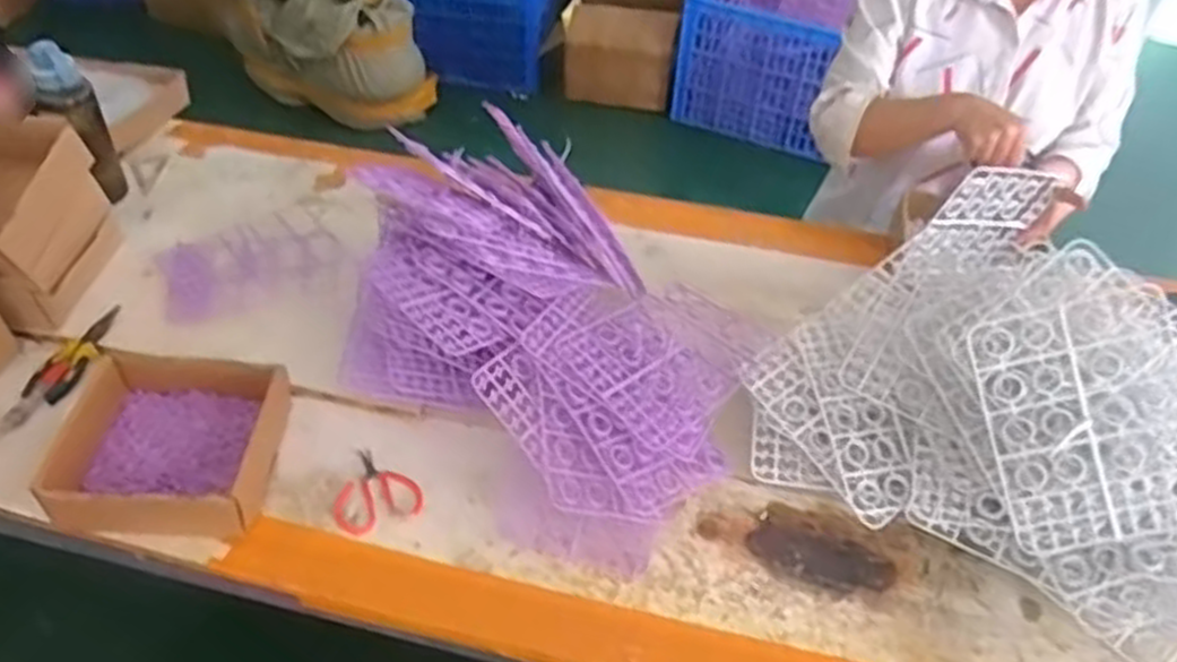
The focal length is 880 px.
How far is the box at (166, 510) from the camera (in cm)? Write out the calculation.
Opposite edges: (48, 446), (281, 445)
Physical size ≈ 26.3 cm
Size in pixels = √((281 − 48)² + (446 − 445)²) = 233 px
Distance = focal length × physical size / size in pixels = 880 × 26.3 / 233 = 99.3 cm
